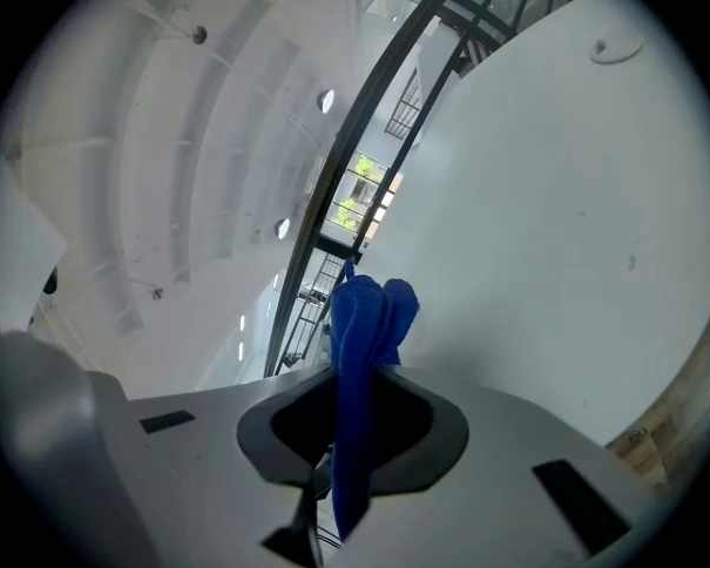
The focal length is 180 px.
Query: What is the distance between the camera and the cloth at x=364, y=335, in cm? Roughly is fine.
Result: 10 cm
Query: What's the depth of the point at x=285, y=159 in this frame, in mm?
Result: 4619 mm
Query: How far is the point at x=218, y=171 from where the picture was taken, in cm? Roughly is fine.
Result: 285 cm
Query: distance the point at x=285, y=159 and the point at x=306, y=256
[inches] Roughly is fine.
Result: 225 in
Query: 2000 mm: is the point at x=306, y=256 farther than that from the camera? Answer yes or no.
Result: no
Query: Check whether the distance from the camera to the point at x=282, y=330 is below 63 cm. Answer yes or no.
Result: no
